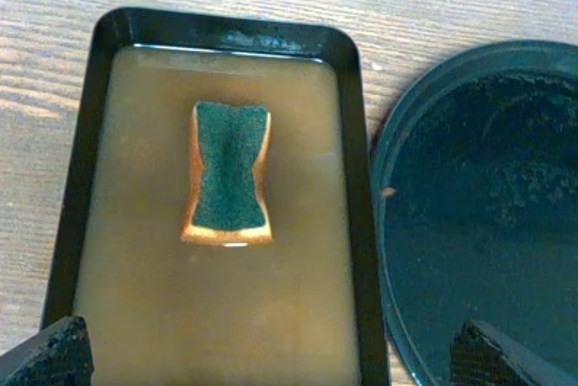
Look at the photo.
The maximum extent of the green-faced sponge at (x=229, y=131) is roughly 9.3 cm.
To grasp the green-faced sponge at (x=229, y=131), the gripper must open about 4.8 cm.
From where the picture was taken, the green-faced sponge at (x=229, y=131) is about 31.2 cm away.
